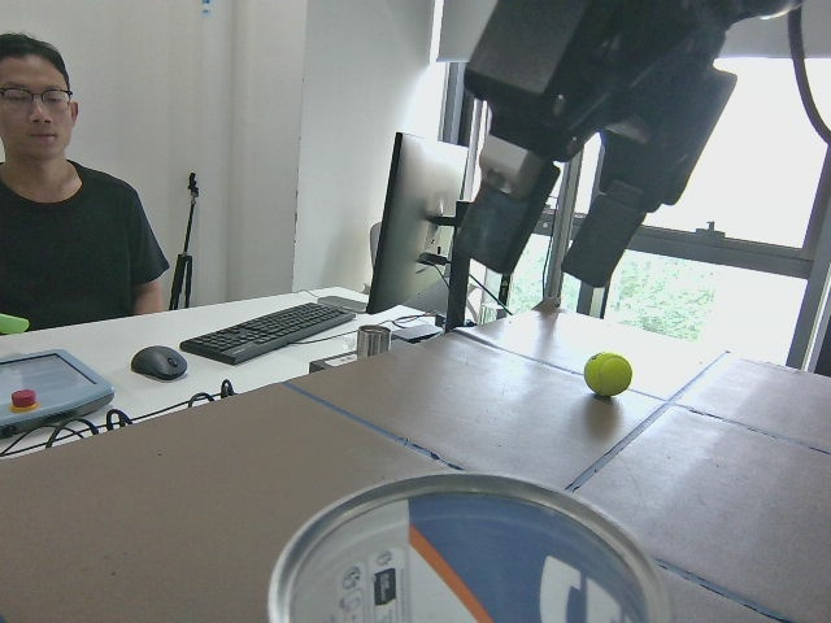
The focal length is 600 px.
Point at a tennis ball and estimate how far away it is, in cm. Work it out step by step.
Location: (607, 373)
Opposite edges: (584, 374), (631, 374)
Apparent size = 631 - 584 = 47 px
Actual size: about 6.5 cm
Distance from the camera = focal length * actual size / apparent size = 600 * 6.5 / 47 = 83.0 cm
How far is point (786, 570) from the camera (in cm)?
52.2
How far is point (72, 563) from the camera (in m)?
0.444
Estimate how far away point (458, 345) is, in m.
1.066
